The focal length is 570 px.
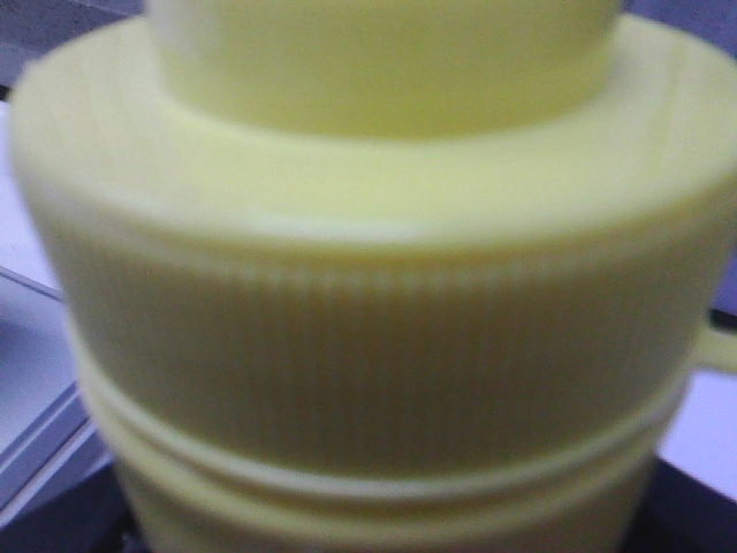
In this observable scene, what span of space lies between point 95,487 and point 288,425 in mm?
26

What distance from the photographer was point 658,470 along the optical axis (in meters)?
0.07

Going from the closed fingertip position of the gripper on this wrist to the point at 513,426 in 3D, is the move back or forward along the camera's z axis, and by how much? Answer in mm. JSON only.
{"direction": "back", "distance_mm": 47}

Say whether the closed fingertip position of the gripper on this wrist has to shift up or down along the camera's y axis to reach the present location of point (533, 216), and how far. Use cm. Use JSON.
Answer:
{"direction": "up", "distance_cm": 3.9}

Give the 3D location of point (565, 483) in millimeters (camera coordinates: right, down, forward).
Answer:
(26, 28, 73)

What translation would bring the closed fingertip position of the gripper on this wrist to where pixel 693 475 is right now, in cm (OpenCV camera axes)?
(14.3, 6.2, 13.7)

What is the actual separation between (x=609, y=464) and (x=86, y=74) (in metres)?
0.14

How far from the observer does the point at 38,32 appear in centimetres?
37.5

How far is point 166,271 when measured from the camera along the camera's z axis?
0.283 feet

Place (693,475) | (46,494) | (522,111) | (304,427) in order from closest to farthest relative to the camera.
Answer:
1. (304,427)
2. (522,111)
3. (46,494)
4. (693,475)

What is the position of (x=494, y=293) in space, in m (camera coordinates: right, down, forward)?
(0.014, 0.003, 0.061)

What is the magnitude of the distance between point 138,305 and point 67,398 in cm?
15.2

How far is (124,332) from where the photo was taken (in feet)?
0.29

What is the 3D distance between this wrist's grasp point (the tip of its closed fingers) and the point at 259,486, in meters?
0.05

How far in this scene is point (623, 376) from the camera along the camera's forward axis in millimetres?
92

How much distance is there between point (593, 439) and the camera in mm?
77

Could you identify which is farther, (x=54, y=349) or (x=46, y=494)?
(x=54, y=349)

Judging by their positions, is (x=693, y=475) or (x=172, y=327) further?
(x=693, y=475)

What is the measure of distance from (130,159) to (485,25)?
72 millimetres

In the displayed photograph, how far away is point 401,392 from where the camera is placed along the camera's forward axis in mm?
61

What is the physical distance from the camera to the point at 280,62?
2.97 inches

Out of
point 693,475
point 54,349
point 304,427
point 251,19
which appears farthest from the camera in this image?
point 693,475

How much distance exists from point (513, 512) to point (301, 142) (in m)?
0.05

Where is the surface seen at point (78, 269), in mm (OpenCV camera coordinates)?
(-48, 1, 96)

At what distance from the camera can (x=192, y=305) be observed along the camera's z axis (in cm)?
7.9

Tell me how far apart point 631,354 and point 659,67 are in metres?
0.07

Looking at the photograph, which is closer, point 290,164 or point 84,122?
point 290,164
